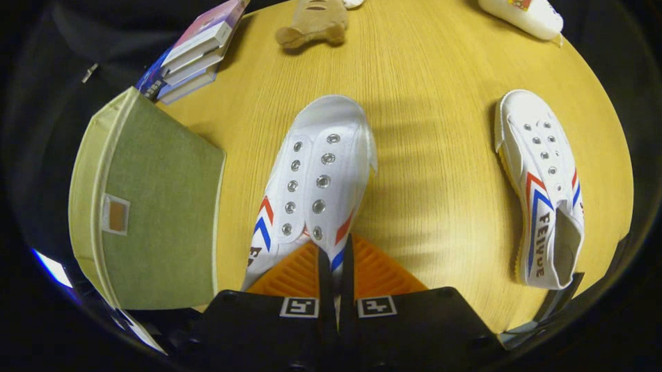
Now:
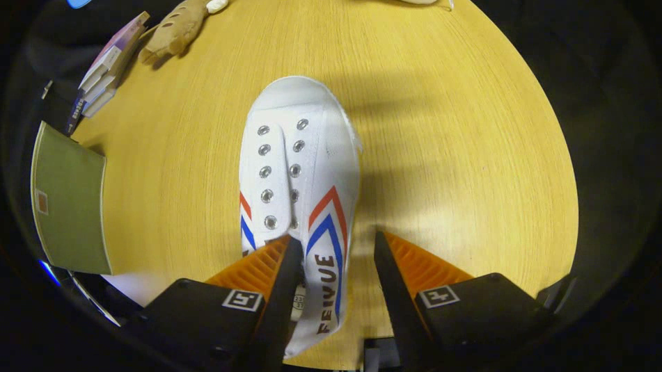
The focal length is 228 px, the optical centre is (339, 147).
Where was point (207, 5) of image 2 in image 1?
out of view
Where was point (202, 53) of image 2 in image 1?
[370, 46]
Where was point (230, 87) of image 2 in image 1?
[439, 85]
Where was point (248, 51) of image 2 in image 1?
[436, 54]
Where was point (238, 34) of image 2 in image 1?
[407, 35]
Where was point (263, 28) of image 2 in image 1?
[434, 36]
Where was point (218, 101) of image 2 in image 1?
[432, 95]
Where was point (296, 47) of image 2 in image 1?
[481, 60]
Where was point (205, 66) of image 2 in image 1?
[388, 59]
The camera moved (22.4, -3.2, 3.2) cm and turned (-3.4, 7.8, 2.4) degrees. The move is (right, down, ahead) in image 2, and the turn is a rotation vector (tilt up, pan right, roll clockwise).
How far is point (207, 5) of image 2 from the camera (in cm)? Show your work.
In image 1: out of view, so can't triangulate
Depth ≈ 32.7 cm
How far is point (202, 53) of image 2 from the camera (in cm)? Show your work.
In image 1: (370, 46)
Lens distortion: too large to triangulate
Depth ≈ 29.9 cm
